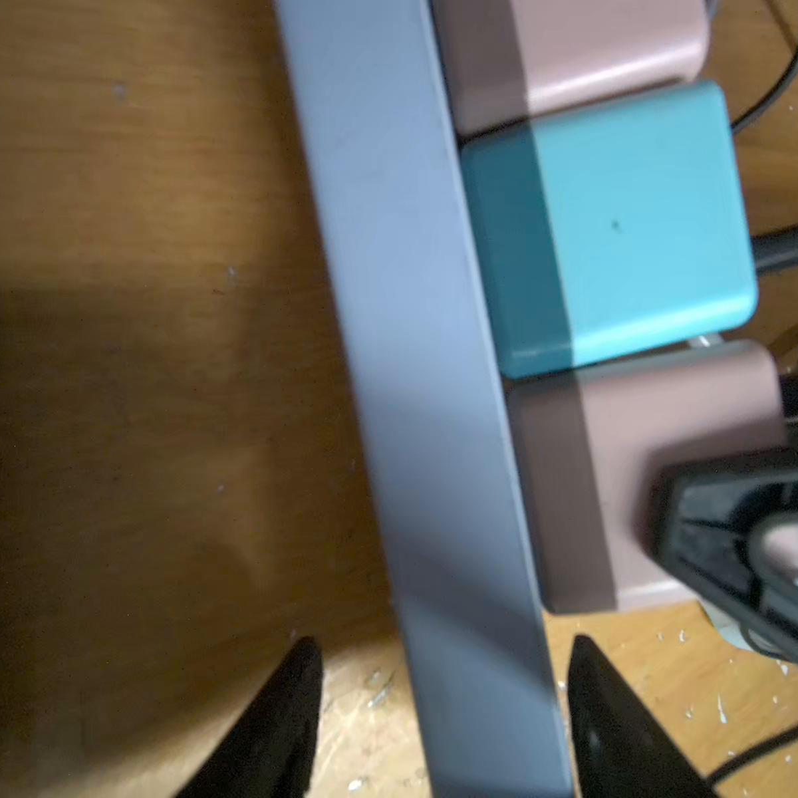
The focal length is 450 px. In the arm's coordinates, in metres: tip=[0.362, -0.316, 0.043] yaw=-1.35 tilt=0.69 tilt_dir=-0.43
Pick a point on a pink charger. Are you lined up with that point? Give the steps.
Pink charger: at (532, 56)
Going straight down, the gripper lands at: (436, 657)
Error right in the image ≈ 0.005 m
Error up in the image ≈ 0.106 m
Image right, in the arm's axes = (cos(yaw), sin(yaw)) = (cos(-1.35), sin(-1.35)) = (0.219, -0.976)
Image up, in the arm's axes = (-sin(yaw), cos(yaw)) = (0.976, 0.219)
Move = error right * image right + error up * image up = 0.005 * (0.219, -0.976) + 0.106 * (0.976, 0.219) = (0.105, 0.018) m
New position = tip + move = (0.362, -0.316) + (0.105, 0.018) = (0.467, -0.298) m
Distance to move = sqrt(0.105^2 + 0.018^2) = 0.107 m
Lined up (within 0.02 m)? 0.107 >= 0.02, so no
